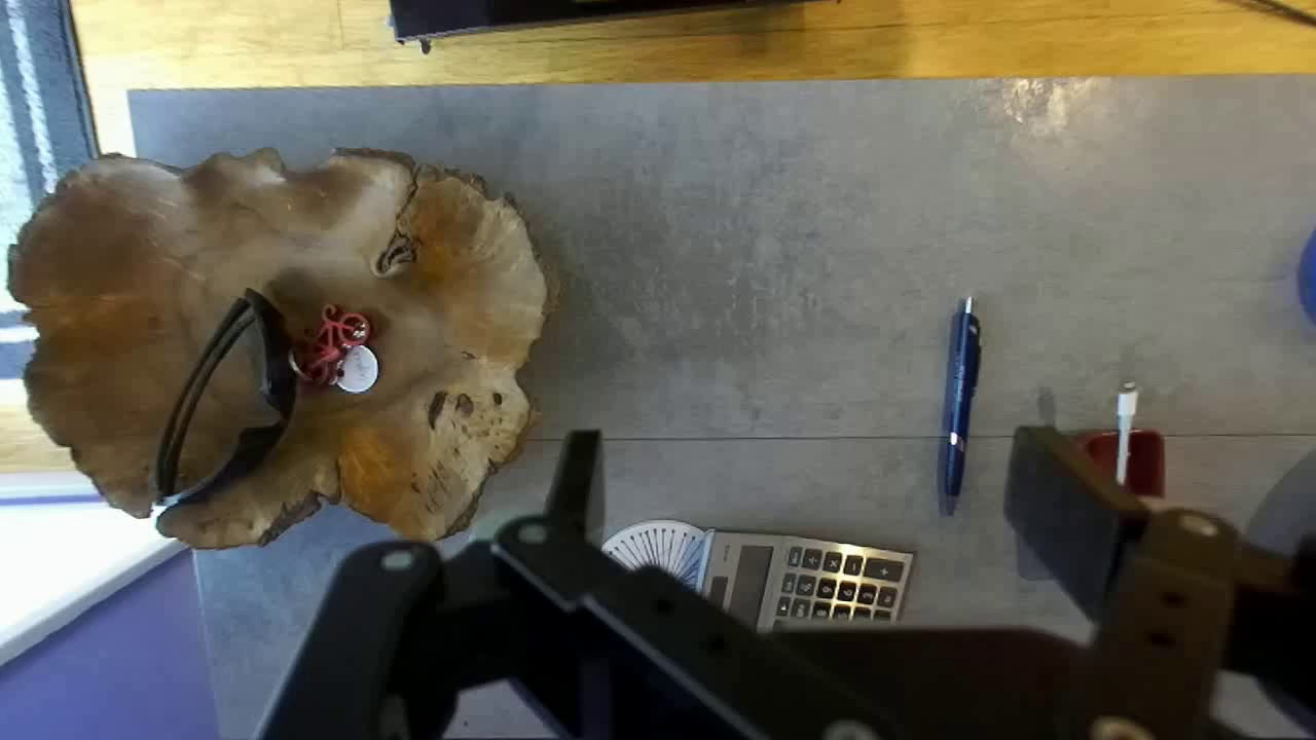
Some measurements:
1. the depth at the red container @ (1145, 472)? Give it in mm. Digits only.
455
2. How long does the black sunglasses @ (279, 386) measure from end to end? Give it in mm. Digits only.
122
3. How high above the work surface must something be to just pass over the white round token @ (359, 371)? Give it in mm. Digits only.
24
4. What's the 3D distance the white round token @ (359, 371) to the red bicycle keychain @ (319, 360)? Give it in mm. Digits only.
24
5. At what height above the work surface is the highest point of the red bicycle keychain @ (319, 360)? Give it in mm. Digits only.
29
